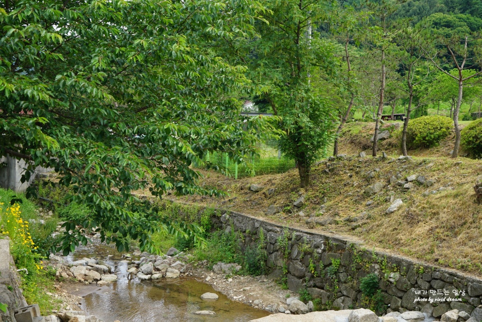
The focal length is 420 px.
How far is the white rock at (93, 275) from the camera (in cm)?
1088.3
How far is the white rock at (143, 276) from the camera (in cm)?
1113.3
